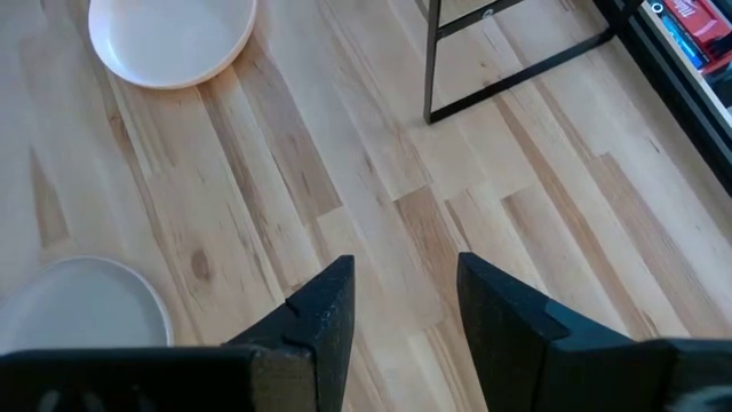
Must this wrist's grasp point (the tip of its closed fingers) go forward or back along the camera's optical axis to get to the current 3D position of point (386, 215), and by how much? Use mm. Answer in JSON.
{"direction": "forward", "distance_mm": 249}

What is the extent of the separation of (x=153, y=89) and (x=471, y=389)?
44.2 cm

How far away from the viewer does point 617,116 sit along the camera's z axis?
1.165 ft

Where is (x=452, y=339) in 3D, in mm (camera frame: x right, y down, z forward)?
(71, 120, 335)

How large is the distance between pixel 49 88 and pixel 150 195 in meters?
0.182

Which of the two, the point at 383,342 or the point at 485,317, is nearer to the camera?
the point at 485,317

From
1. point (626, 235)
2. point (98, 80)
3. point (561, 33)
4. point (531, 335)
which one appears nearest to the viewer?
point (531, 335)

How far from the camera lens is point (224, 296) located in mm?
357

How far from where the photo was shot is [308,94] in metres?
0.386

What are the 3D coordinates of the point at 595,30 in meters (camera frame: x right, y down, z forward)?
(0.223, -0.178, 0.371)

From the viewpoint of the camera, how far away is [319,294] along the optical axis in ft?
0.254

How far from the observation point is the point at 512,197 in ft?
1.152

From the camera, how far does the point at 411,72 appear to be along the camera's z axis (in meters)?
0.381

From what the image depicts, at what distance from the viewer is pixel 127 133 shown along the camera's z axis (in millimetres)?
395

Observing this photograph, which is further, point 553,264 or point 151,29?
point 151,29

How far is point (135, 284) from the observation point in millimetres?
365

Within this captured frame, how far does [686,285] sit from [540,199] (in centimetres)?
14.4

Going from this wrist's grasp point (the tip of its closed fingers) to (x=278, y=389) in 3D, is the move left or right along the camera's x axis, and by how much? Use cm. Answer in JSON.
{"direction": "left", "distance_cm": 2.1}

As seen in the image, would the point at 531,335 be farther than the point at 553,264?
No

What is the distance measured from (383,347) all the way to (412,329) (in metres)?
0.031

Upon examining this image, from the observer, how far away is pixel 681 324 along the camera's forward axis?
32.0 cm

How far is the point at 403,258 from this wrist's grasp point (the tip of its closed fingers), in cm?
24.4

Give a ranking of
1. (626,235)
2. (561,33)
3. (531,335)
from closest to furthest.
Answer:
(531,335), (626,235), (561,33)

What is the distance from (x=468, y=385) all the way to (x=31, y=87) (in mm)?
560

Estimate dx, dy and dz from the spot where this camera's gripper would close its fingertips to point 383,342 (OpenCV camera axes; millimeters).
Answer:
(-1, 106, 230)

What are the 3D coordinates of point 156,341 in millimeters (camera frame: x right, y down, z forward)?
(-208, 129, 353)
